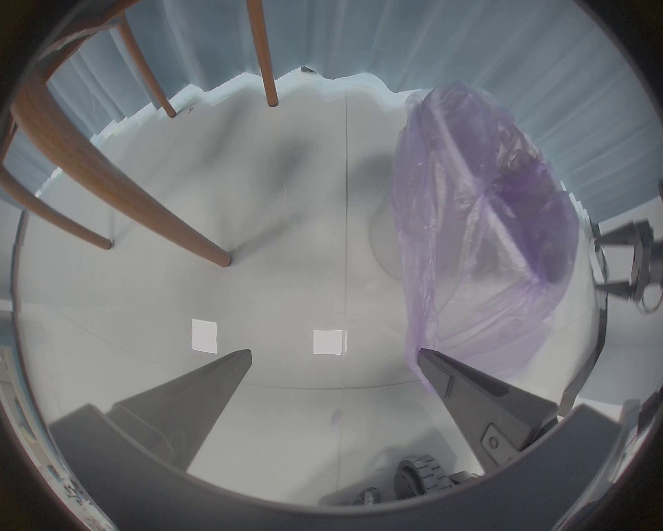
Q1. which one is more distant point x=355, y=380 or point x=220, y=120
1: point x=355, y=380
2: point x=220, y=120
A1. 2: point x=220, y=120

Q2. Estimate the camera's range to point x=347, y=417.
1: 51.1 centimeters
2: 26.8 centimeters
A2. 2: 26.8 centimeters

Q3. How far from point x=220, y=120 is point x=347, y=340?
1: 225.9 centimeters
2: 435.8 centimeters
3: 60.7 centimeters
4: 117.1 centimeters
A3. 3: 60.7 centimeters

Q4. I'd like the distance from the camera to point x=347, y=340.
1: 30.1 centimeters
2: 59.6 centimeters
A4. 1: 30.1 centimeters

Q5. Estimate depth: point x=278, y=179.
1: 33.1 centimeters
2: 18.2 centimeters
A5. 1: 33.1 centimeters

Q6. Say whether point x=388, y=369 is located less than 40 centimeters from the camera that shot this.
1: Yes
2: No
A6. 1: Yes

Q7. What depth does the camera see point x=261, y=278 at?
1: 14.5 centimeters
2: 30.3 centimeters
A7. 2: 30.3 centimeters

Q8. I need the actual distance from point x=355, y=380 to point x=388, y=369, not the on-screen one.
1: 11.7 centimeters
2: 6.4 centimeters
A8. 2: 6.4 centimeters

